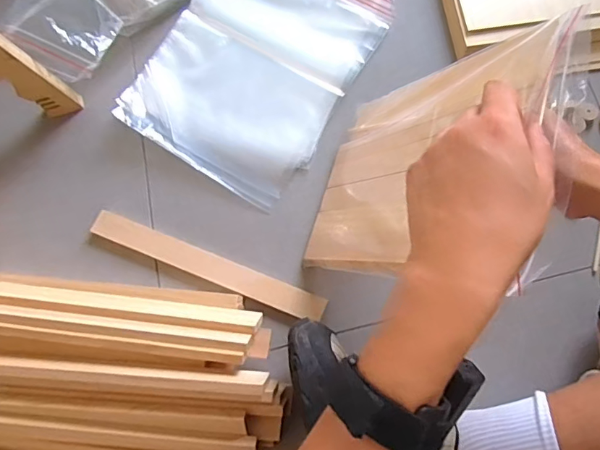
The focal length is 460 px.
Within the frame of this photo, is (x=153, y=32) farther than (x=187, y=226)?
Yes

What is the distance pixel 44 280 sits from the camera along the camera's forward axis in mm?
582

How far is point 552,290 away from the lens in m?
0.524

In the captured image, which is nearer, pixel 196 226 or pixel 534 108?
pixel 534 108

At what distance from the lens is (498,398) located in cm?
49.6

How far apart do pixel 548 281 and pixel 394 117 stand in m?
0.274

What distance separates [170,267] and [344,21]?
1.312 feet

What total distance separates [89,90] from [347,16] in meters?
0.370

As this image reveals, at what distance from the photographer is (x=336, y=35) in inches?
24.66

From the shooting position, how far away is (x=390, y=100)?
0.533 m

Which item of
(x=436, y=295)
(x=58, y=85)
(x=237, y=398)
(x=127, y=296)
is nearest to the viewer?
(x=436, y=295)

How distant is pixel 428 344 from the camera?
0.229 m

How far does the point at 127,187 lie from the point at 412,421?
0.502 metres

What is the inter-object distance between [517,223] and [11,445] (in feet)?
1.839

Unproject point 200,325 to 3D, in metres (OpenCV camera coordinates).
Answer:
(-0.100, 0.103, 0.512)

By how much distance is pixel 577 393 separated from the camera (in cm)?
40.0

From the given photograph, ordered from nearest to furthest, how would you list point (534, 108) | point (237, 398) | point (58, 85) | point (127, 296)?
point (534, 108), point (237, 398), point (127, 296), point (58, 85)

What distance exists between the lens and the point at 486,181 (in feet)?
0.786

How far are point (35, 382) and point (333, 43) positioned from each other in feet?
1.730

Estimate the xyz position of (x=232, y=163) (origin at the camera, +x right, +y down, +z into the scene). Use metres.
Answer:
(-0.082, -0.081, 0.607)

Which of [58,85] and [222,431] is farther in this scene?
[58,85]

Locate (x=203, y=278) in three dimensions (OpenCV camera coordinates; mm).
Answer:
(-111, 62, 581)

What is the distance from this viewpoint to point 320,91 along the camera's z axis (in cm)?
61.2
